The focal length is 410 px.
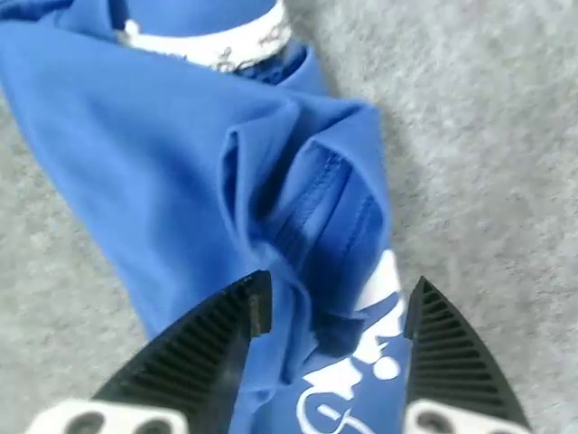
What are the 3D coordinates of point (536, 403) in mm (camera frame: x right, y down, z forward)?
(121, 95, 208)

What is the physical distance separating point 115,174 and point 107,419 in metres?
0.090

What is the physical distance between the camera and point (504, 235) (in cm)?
17.2

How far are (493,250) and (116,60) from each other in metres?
0.161

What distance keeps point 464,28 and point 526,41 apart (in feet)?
0.078

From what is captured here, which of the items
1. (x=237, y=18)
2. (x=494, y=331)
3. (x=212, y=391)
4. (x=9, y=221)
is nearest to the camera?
(x=212, y=391)

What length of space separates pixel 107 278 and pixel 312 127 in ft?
0.340

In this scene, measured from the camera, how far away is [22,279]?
0.164 meters

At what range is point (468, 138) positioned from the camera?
156mm

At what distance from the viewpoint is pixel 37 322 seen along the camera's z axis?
6.75 inches

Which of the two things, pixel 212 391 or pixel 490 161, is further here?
pixel 490 161

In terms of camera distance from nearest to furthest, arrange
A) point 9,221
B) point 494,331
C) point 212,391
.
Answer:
point 212,391
point 9,221
point 494,331

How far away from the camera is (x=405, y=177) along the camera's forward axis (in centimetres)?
16.0

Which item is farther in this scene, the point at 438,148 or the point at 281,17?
the point at 438,148

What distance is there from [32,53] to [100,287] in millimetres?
90

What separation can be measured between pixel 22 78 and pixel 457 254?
17.5 cm

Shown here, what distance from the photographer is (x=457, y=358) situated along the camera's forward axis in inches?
3.59

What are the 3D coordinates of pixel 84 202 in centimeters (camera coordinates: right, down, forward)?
(-7.6, -0.5, 14.6)

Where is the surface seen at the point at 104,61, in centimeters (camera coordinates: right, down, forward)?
(-6.2, -5.0, 13.0)

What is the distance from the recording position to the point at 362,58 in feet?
0.469

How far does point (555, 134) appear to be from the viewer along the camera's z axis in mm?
158

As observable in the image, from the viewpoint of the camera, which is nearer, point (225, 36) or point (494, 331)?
point (225, 36)

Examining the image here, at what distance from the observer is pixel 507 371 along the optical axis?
0.652ft
